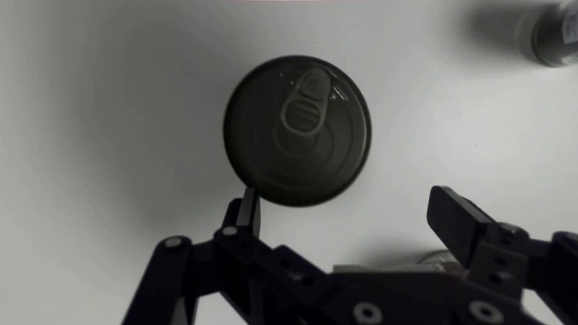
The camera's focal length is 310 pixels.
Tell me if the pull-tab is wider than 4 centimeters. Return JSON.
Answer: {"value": false}
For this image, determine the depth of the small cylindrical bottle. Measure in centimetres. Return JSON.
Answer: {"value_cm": 20.0}
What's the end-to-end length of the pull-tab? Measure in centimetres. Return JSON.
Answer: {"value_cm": 3.2}
